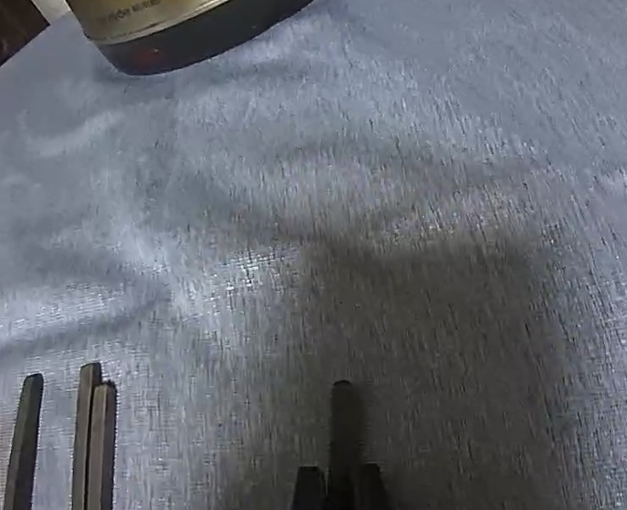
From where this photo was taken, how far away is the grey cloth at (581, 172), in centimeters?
14.4

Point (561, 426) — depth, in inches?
4.2

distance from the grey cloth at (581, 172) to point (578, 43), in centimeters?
7.2

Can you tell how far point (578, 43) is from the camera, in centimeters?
17.7

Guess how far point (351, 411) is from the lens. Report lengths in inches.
4.9

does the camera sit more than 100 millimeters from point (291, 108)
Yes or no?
Yes

